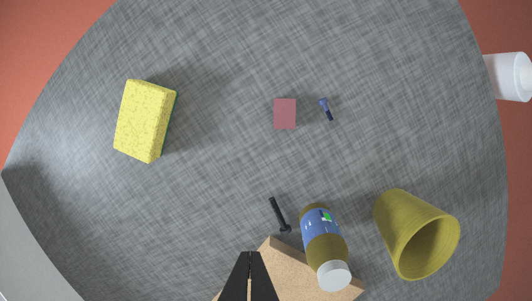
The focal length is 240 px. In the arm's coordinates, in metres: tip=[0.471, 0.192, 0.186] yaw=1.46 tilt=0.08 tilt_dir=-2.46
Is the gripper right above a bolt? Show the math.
Bolt: at (280, 217)
Where the gripper would land: (259, 188)
Error right in the image: about 0.025 m
Error up in the image: about -0.036 m
Image right, in the arm's axes = (cos(yaw), sin(yaw)) = (cos(1.46), sin(1.46)) = (0.111, 0.994)
Image up, in the arm's axes = (-sin(yaw), cos(yaw)) = (-0.994, 0.111)
Move = error right * image right + error up * image up = 0.025 * (0.111, 0.994) + (-0.036) * (-0.994, 0.111) = (0.039, 0.021) m
Goal = tip + move = (0.471, 0.192) + (0.039, 0.021) = (0.510, 0.213) m
Length of the move = sqrt(0.039^2 + 0.021^2) = 0.044 m
Lined up (within 0.02 m)? 0.044 >= 0.02, so no
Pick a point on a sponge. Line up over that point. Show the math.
Sponge: at (144, 119)
Where the gripper would land: (259, 188)
Error right in the image: about -0.123 m
Error up in the image: about 0.094 m
Image right, in the arm's axes = (cos(yaw), sin(yaw)) = (cos(1.46), sin(1.46)) = (0.111, 0.994)
Image up, in the arm's axes = (-sin(yaw), cos(yaw)) = (-0.994, 0.111)
Move = error right * image right + error up * image up = -0.123 * (0.111, 0.994) + 0.094 * (-0.994, 0.111) = (-0.107, -0.112) m
Goal = tip + move = (0.471, 0.192) + (-0.107, -0.112) = (0.364, 0.080) m
Length of the move = sqrt((-0.107)^2 + (-0.112)^2) = 0.155 m
Already lined up (within 0.02 m)? 0.155 >= 0.02, so no
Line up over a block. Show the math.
Block: at (284, 113)
Where the gripper would land: (259, 188)
Error right in the image: about 0.030 m
Error up in the image: about 0.092 m
Image right, in the arm's axes = (cos(yaw), sin(yaw)) = (cos(1.46), sin(1.46)) = (0.111, 0.994)
Image up, in the arm's axes = (-sin(yaw), cos(yaw)) = (-0.994, 0.111)
Move = error right * image right + error up * image up = 0.030 * (0.111, 0.994) + 0.092 * (-0.994, 0.111) = (-0.088, 0.040) m
Goal = tip + move = (0.471, 0.192) + (-0.088, 0.040) = (0.383, 0.232) m
Length of the move = sqrt((-0.088)^2 + 0.040^2) = 0.097 m
Already lined up (within 0.02 m)? 0.097 >= 0.02, so no
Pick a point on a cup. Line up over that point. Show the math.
Cup: at (404, 222)
Where the gripper would land: (259, 188)
Error right in the image: about 0.152 m
Error up in the image: about -0.010 m
Image right, in the arm's axes = (cos(yaw), sin(yaw)) = (cos(1.46), sin(1.46)) = (0.111, 0.994)
Image up, in the arm's axes = (-sin(yaw), cos(yaw)) = (-0.994, 0.111)
Move = error right * image right + error up * image up = 0.152 * (0.111, 0.994) + (-0.010) * (-0.994, 0.111) = (0.027, 0.150) m
Goal = tip + move = (0.471, 0.192) + (0.027, 0.150) = (0.498, 0.342) m
Length of the move = sqrt(0.027^2 + 0.150^2) = 0.152 m
Already lined up (within 0.02 m)? 0.152 >= 0.02, so no
